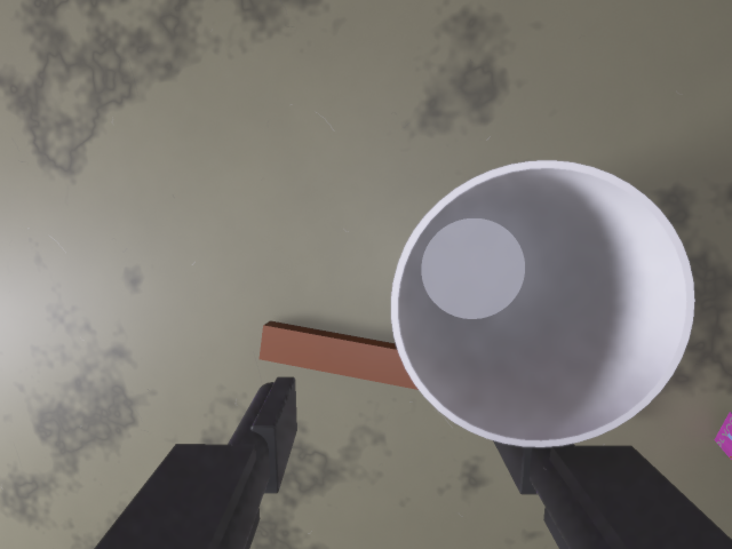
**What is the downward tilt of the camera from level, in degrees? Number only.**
81

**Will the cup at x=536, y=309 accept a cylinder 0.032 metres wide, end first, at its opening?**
Yes

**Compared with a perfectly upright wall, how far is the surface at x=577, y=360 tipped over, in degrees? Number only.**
3

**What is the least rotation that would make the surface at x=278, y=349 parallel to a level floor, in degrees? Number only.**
0

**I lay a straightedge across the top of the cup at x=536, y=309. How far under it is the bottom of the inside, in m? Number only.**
0.098

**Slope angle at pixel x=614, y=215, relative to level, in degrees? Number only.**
89

